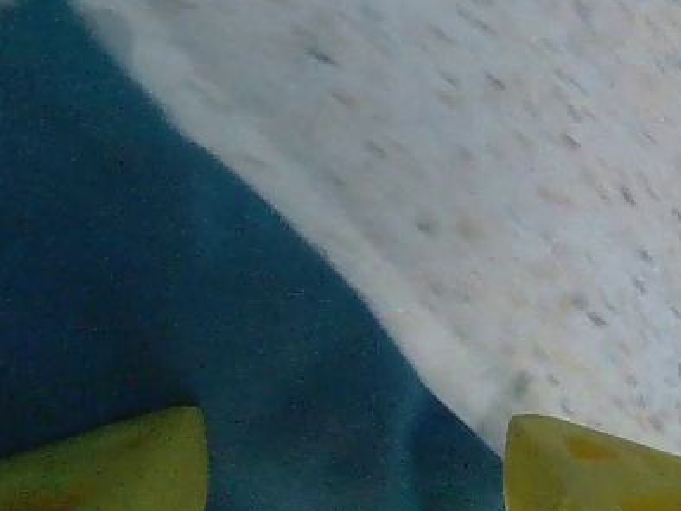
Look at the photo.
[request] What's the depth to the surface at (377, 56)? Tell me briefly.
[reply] In camera coordinates, the surface at (377, 56) has a depth of 10 centimeters.
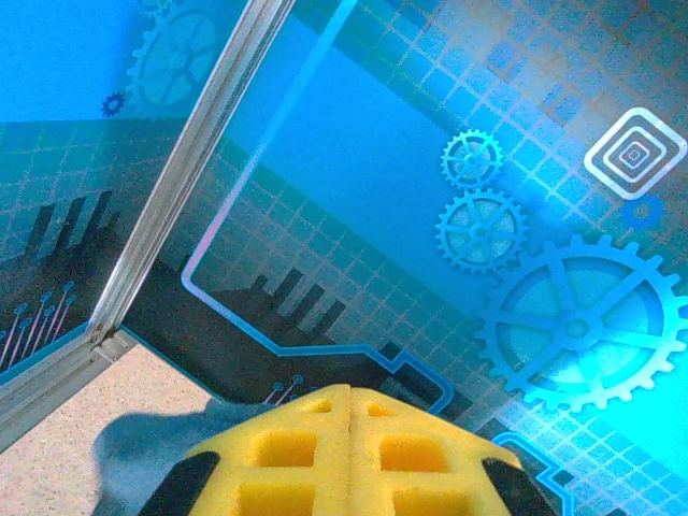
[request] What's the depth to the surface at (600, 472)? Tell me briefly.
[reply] In camera coordinates, the surface at (600, 472) has a depth of 68 centimeters.
